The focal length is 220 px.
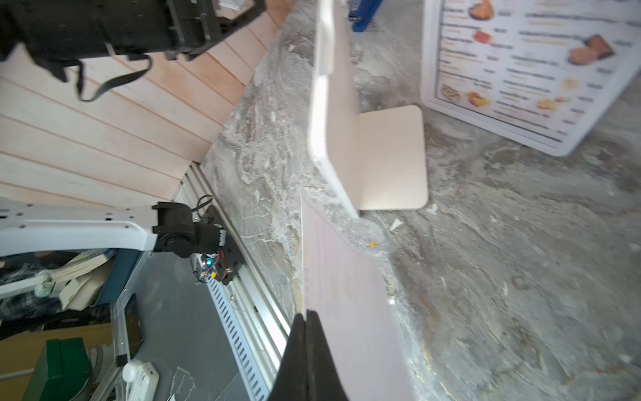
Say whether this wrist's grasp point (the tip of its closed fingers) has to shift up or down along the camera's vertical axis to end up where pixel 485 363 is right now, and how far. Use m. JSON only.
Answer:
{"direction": "down", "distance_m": 0.108}

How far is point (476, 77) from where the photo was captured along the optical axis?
244mm

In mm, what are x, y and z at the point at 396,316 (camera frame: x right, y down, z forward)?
(114, 142, 286)

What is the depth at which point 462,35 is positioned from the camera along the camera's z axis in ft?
0.74

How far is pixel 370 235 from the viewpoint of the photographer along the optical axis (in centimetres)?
33.3

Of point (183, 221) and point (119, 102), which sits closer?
point (183, 221)

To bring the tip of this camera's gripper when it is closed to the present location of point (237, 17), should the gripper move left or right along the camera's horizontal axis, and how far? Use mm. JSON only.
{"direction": "left", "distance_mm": 70}

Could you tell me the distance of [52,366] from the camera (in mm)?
872

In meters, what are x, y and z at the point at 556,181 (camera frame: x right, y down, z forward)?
(0.260, -0.016, 0.233)

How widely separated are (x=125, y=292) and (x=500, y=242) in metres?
1.02

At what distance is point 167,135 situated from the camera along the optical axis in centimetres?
65.3

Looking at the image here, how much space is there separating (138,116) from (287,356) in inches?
28.50

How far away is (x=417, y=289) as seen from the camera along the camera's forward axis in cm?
28.0

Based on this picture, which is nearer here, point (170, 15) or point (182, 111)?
point (170, 15)

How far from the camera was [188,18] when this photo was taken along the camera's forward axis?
0.21 meters

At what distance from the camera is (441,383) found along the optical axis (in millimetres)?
245

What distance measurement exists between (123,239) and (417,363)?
448 millimetres

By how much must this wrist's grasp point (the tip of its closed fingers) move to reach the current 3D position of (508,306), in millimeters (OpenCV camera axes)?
(207, 54, 134)

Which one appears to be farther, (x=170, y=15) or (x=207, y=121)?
(x=207, y=121)

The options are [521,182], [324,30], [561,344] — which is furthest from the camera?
[521,182]

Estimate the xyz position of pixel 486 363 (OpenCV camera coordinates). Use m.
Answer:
(0.184, 0.158, 0.229)

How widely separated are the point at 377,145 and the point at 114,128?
64.9 centimetres

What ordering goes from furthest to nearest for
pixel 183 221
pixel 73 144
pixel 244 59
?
pixel 244 59 > pixel 73 144 > pixel 183 221

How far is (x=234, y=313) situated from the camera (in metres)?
0.45

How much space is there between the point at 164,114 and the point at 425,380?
0.77 m

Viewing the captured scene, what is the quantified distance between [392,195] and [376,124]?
12.1 centimetres

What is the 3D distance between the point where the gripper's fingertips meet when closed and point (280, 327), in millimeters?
328
